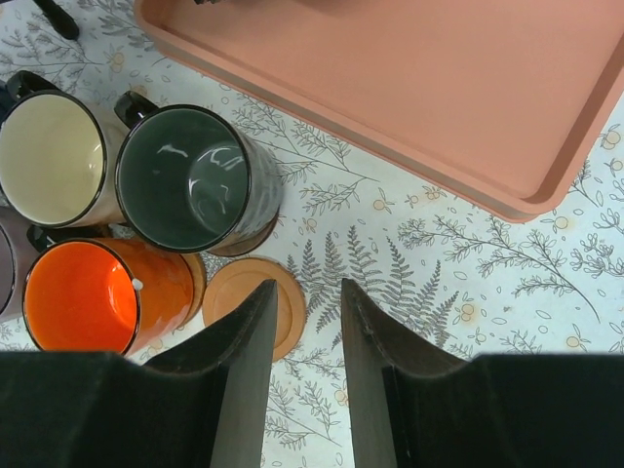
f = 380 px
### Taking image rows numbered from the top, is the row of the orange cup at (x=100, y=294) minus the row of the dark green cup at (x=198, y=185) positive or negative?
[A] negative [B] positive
B

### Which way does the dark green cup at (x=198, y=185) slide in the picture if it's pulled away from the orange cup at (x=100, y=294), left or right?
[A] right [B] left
A

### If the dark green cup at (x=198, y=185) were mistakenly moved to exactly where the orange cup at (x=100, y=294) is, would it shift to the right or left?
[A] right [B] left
B

